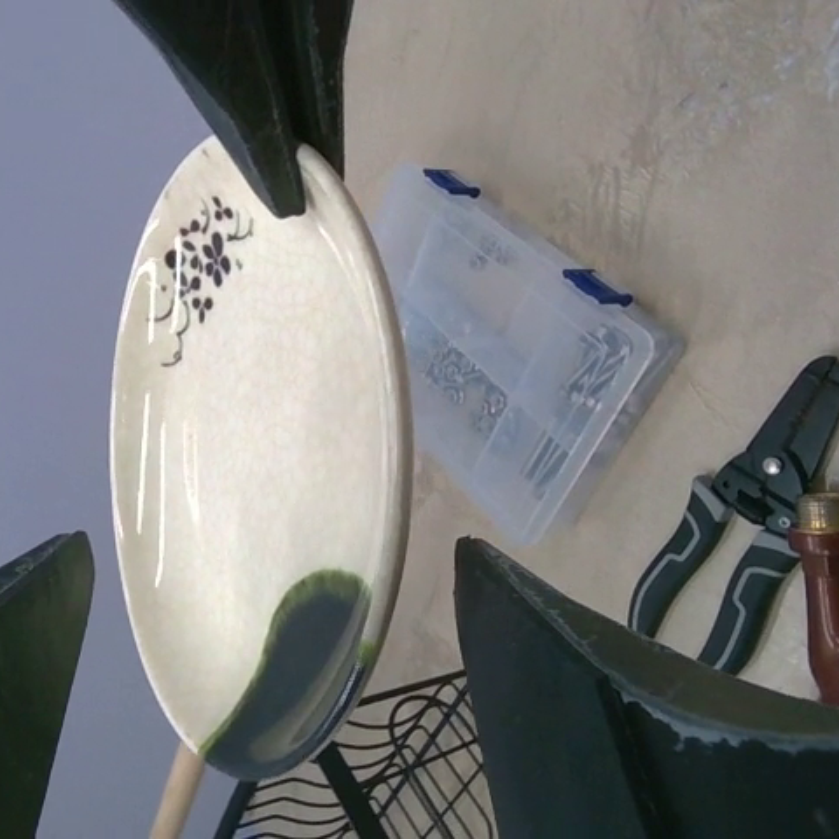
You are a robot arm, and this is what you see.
(1) How far is the pliers near (759, 485) beyond where the jaws currently end, along the gripper axis?
A: 0.049 metres
B: 0.114 metres
C: 0.175 metres
D: 0.075 metres
Solution: B: 0.114 metres
(2) How far is the round cream ceramic plate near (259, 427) beyond where the jaws currently end, along the gripper axis?
A: 0.027 metres
B: 0.048 metres
Solution: B: 0.048 metres
(3) Left or right of the claw is the pliers near (759, 485)?
A: left
B: right
Solution: B: right
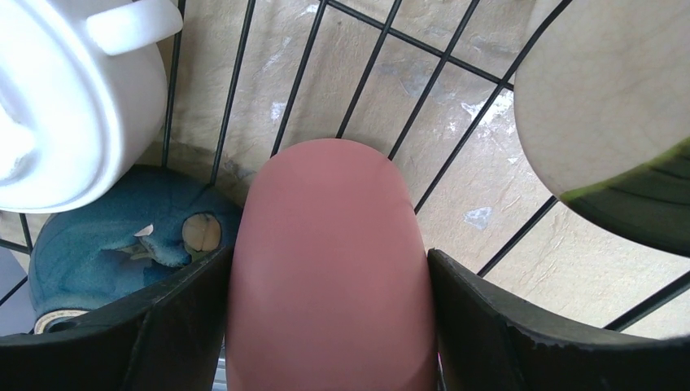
(4) How far is the white cup near (85, 85) beyond where the jaws currently end, along the gripper axis?
A: 0.022 metres
B: 0.063 metres
C: 0.037 metres
D: 0.106 metres
Solution: A: 0.022 metres
(5) Left or right of the claw is the white cup near (85, 85)?
A: right
B: left
Solution: B: left
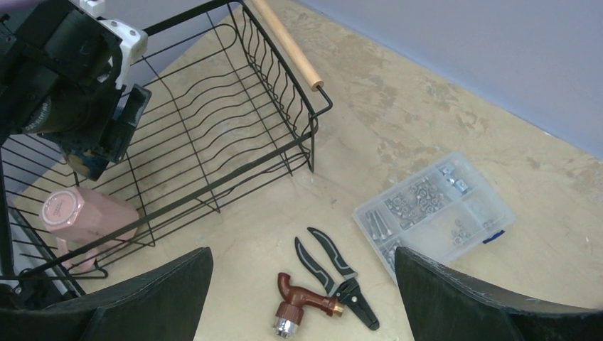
(6) How far is the pliers beyond where the jaws currently end, along the gripper axis?
A: 0.021 metres
B: 0.072 metres
C: 0.135 metres
D: 0.039 metres
Solution: C: 0.135 metres
(7) Left or right of the claw is the pliers?
A: left
B: right
Solution: B: right
